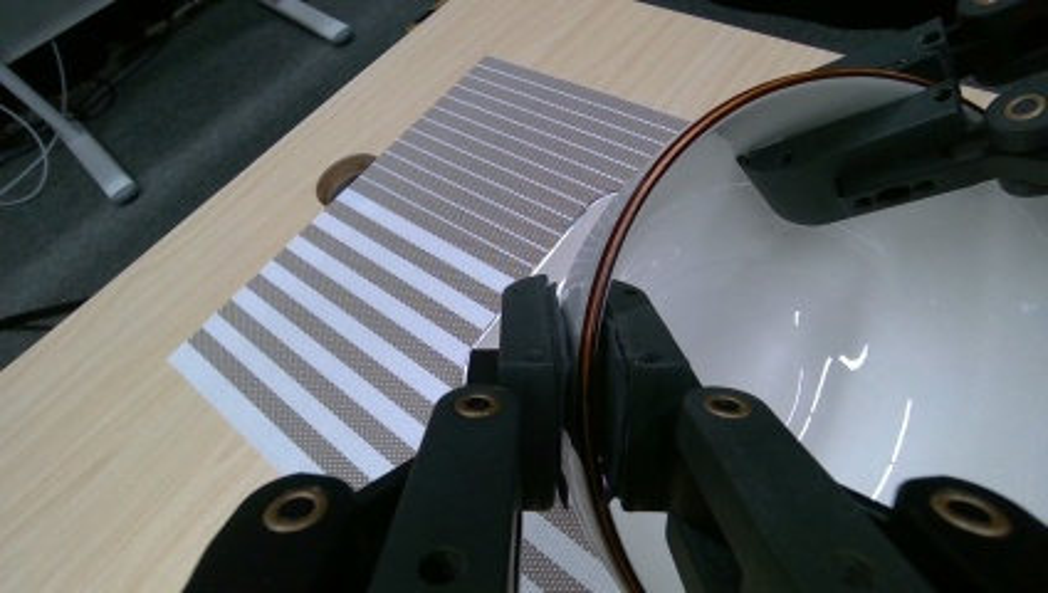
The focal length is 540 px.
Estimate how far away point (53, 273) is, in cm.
132.1
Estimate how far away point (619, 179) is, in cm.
32.2
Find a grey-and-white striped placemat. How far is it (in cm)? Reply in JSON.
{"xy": [325, 359], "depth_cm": 29.2}
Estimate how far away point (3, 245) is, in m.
1.41
